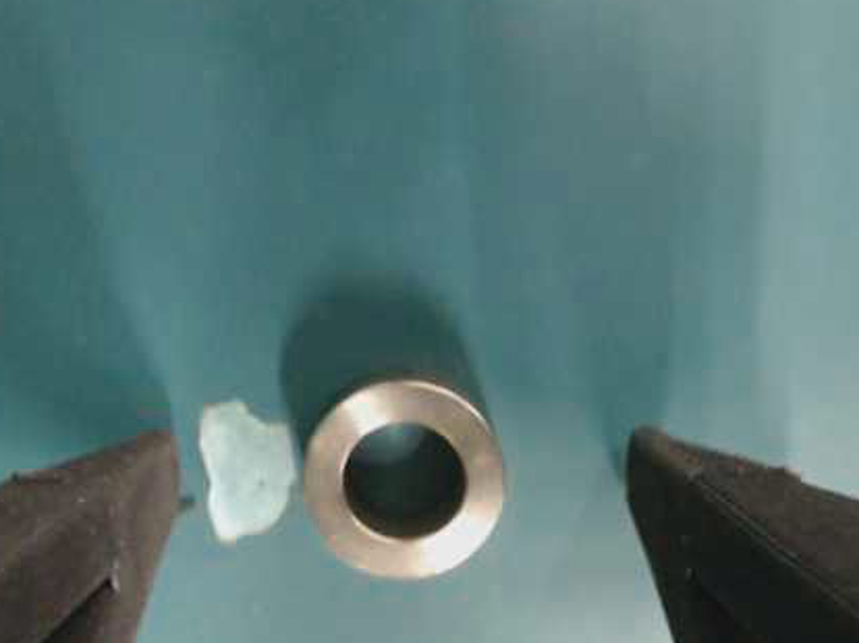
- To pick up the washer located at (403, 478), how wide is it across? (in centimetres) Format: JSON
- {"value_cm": 2.2}
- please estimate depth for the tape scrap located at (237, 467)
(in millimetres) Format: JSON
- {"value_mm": 149}
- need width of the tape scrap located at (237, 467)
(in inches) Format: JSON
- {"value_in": 0.4}
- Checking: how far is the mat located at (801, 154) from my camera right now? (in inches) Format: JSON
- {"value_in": 5.5}
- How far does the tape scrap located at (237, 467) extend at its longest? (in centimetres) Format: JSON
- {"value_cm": 1.6}
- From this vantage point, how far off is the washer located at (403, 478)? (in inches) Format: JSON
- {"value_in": 5.9}
